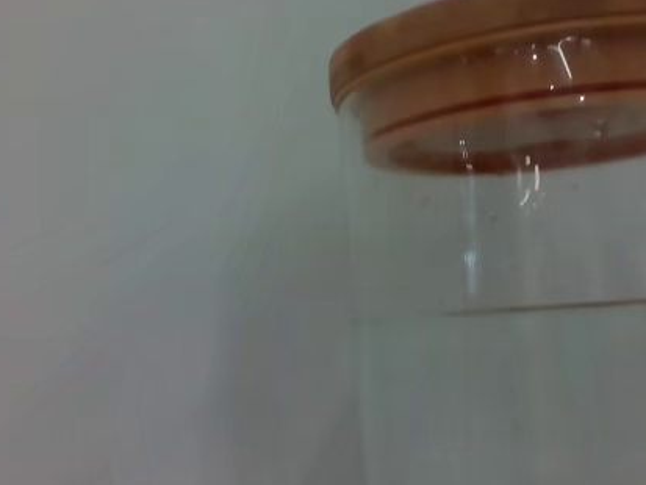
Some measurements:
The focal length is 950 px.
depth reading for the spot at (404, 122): 29.7 centimeters.
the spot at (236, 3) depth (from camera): 43.5 centimeters.
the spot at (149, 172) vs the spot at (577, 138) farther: The spot at (149, 172).
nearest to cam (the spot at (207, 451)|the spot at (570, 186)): The spot at (570, 186).
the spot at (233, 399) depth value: 40.7 centimeters.
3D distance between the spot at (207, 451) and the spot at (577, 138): 20.4 centimeters.
